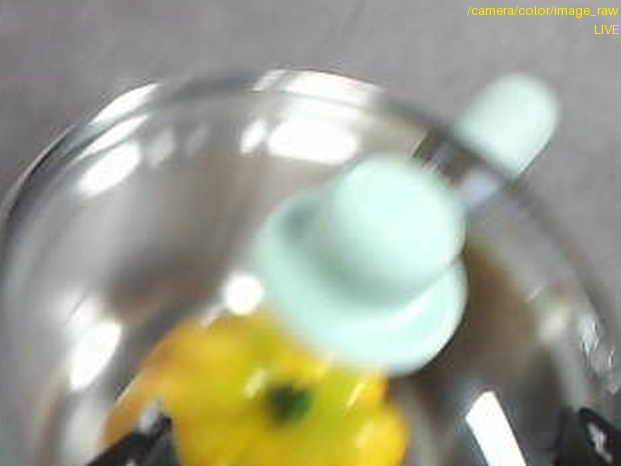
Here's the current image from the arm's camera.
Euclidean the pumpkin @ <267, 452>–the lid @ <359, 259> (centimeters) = 7.6
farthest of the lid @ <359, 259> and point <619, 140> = point <619, 140>
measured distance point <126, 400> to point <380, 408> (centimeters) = 7.0
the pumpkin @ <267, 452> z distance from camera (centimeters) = 23.9
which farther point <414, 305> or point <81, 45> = point <81, 45>
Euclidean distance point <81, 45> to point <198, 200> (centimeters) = 22.2
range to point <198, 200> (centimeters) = 26.0
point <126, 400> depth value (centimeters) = 24.1
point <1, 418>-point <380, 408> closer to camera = point <1, 418>
